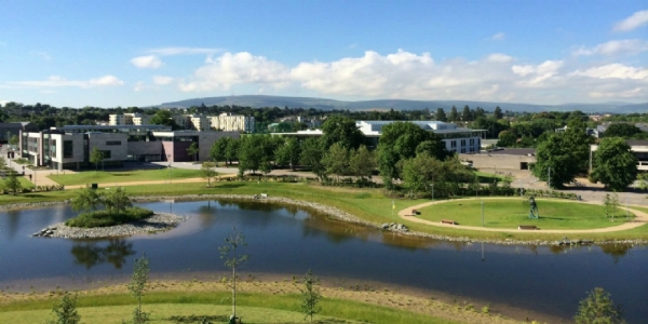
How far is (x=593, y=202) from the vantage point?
50438mm

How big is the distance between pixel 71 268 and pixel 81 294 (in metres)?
6.39

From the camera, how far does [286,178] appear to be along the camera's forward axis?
71250 millimetres

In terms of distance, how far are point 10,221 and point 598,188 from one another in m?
66.2

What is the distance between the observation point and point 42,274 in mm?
30141

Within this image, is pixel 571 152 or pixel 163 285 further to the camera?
pixel 571 152

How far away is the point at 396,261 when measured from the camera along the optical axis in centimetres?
3331

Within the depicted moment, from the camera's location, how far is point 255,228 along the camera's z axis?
147 feet

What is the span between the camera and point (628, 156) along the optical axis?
57.8 meters

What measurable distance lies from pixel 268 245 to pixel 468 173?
3119 centimetres

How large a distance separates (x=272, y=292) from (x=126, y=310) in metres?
7.67

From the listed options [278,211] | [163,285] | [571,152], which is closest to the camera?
[163,285]

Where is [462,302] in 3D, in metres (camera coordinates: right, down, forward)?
(7.21, 7.33, 25.28)

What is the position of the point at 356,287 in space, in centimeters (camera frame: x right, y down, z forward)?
(189, 721, 2788)

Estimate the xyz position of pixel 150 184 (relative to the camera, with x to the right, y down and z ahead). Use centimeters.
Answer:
(-2415, 308, 6775)

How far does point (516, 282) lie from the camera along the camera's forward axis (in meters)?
28.4

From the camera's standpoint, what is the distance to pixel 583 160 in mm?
70875

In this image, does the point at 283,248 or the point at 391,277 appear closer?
the point at 391,277

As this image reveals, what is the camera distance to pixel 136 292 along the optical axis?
2056 centimetres

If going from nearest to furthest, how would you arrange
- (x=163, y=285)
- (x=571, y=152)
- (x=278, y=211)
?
(x=163, y=285), (x=278, y=211), (x=571, y=152)

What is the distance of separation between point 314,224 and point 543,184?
34.7 metres

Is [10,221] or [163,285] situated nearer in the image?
[163,285]

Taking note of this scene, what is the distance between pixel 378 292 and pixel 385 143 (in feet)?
164
